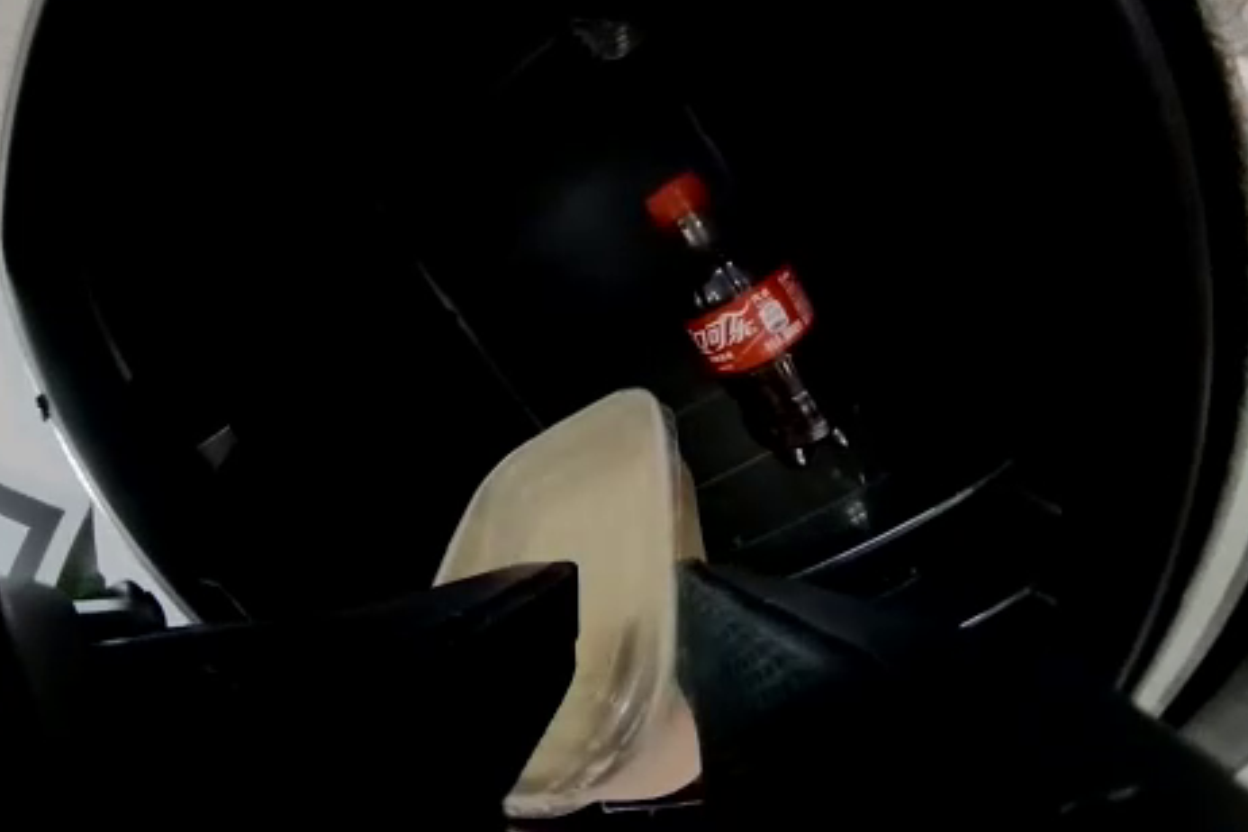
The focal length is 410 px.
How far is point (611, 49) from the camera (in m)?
0.223
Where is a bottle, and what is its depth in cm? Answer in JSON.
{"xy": [749, 325], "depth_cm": 17.9}
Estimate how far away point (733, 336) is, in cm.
18.4
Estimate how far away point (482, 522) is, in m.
0.186
